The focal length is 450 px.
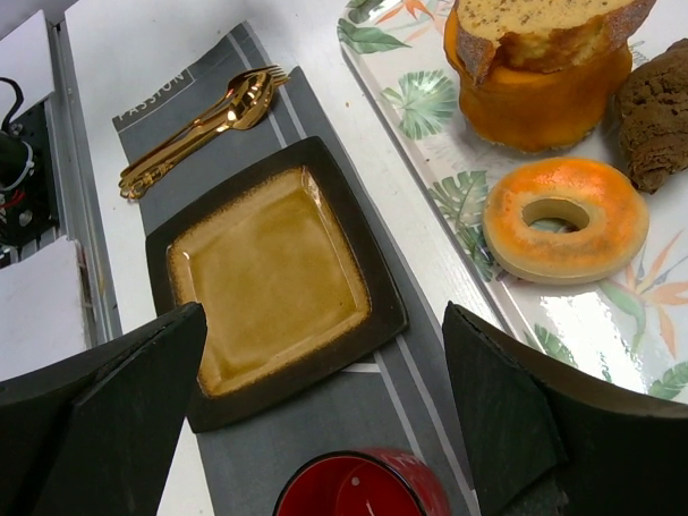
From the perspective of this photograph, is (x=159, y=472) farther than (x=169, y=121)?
No

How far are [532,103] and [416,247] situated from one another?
12.8 centimetres

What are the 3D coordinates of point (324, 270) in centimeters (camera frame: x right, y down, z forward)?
(-1.6, 1.0, 36.0)

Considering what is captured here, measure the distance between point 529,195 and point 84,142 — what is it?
52.1 cm

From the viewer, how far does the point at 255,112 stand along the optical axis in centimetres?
43.4

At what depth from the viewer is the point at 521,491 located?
0.285 ft

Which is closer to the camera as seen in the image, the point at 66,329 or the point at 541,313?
the point at 541,313

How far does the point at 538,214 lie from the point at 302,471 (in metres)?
0.22

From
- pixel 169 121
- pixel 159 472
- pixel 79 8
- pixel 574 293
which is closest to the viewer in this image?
pixel 159 472

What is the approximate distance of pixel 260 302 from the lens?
14.66 inches

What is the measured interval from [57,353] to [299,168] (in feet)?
1.02

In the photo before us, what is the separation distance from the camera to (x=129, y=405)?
93mm

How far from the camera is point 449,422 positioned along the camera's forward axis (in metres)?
0.29

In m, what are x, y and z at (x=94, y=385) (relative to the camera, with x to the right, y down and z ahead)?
(-0.045, 0.023, 0.080)

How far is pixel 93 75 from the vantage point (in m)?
0.58

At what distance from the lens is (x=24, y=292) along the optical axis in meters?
0.49

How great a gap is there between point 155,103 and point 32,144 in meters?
0.20

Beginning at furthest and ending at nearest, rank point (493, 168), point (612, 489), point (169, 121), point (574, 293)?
point (169, 121) > point (493, 168) > point (574, 293) > point (612, 489)

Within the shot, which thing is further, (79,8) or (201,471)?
(79,8)

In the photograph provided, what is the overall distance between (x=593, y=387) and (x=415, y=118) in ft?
1.09

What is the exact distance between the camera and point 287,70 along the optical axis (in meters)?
0.45

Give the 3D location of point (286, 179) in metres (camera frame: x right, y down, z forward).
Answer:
(-0.051, -0.069, 0.392)

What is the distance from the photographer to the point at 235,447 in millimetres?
345
